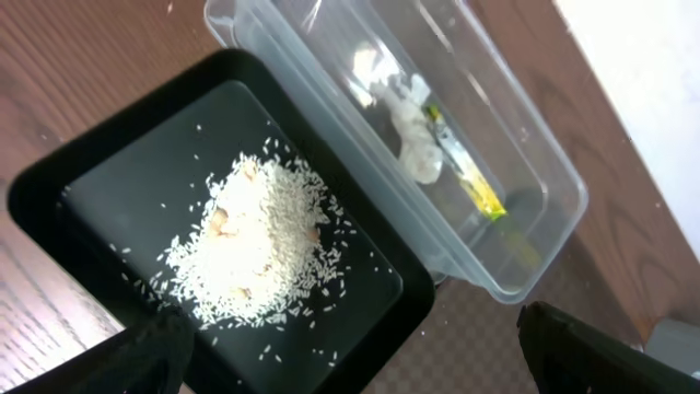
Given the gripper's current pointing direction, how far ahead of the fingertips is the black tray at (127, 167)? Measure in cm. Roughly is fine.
The black tray at (127, 167): 18 centimeters.
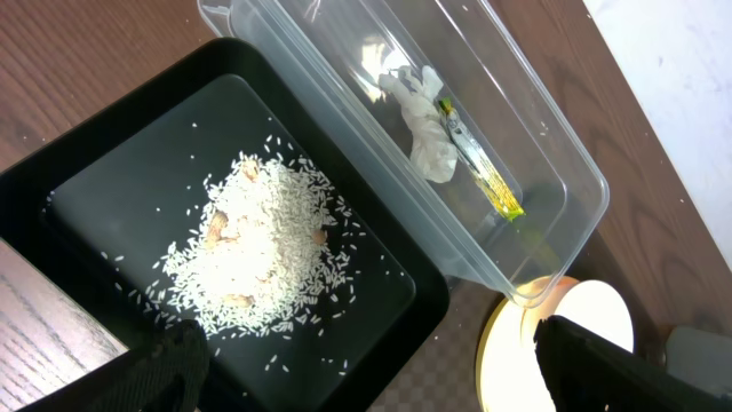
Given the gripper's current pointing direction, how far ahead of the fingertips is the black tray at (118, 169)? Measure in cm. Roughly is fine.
The black tray at (118, 169): 17 centimeters.
